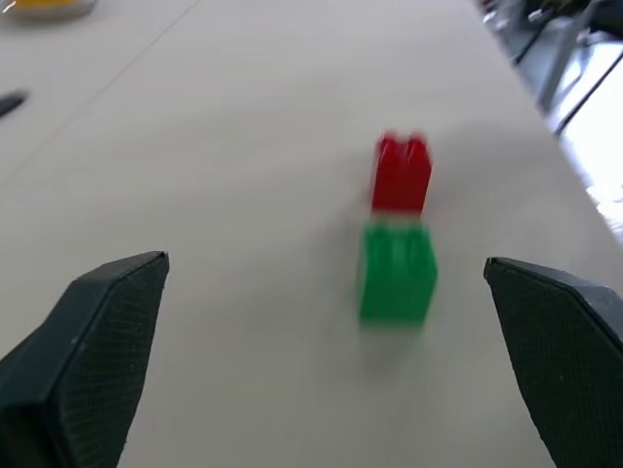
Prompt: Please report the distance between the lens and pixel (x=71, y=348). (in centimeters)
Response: 6 centimeters

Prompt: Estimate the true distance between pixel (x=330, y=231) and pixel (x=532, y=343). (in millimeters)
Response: 188 millimeters

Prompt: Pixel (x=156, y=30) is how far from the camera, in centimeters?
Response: 56 centimeters

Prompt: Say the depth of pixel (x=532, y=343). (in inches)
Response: 3 inches

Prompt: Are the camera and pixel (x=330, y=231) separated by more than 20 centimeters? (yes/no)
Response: yes

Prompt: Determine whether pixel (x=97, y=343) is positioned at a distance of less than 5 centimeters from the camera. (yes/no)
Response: no

